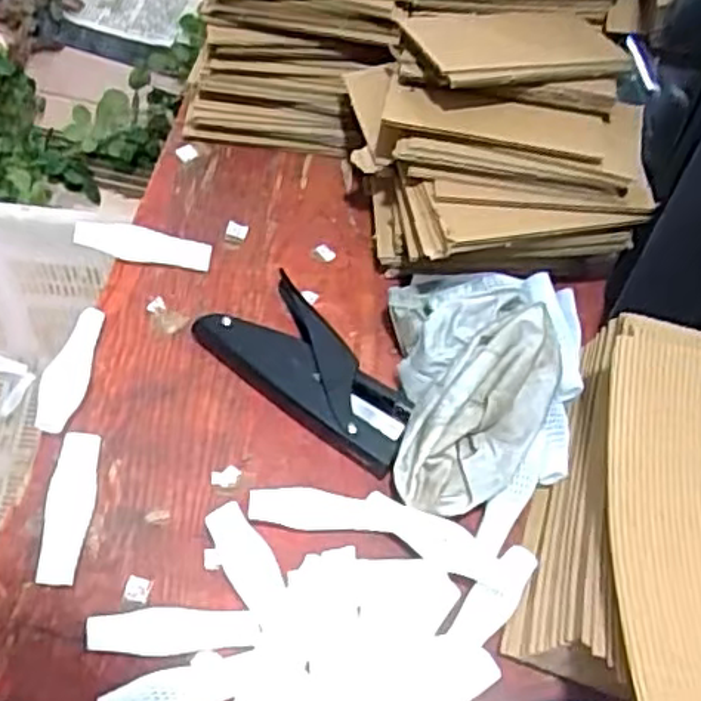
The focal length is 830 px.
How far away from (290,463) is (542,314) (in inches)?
7.08

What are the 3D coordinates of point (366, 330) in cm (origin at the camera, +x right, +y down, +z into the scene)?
(1.0, -1.4, 57.1)

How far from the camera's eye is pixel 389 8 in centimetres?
58.5

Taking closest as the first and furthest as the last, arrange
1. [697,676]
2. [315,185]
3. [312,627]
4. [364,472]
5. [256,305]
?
[697,676] → [312,627] → [364,472] → [256,305] → [315,185]

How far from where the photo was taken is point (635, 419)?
1.481ft

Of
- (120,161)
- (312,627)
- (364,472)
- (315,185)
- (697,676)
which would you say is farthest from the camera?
(120,161)

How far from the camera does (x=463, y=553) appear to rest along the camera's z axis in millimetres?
473

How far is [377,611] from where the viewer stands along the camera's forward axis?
0.456 m

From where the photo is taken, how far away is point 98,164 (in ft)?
5.440

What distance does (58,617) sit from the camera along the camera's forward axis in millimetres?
446

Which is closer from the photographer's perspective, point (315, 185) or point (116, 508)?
point (116, 508)

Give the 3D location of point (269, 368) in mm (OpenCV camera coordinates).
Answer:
(-52, 12, 528)

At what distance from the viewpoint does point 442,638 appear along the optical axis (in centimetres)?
45.3

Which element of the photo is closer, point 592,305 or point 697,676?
point 697,676

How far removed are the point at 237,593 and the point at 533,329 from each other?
235 millimetres

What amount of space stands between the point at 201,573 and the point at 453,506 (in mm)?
148

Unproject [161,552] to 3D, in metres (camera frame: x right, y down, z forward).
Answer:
(-0.109, 0.116, 0.470)

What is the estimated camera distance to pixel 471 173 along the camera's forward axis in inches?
21.03

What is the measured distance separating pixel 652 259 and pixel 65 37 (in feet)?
5.713

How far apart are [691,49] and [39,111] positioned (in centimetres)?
151.6

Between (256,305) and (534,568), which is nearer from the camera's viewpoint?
(534,568)

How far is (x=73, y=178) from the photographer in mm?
1650

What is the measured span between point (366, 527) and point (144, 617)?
135mm
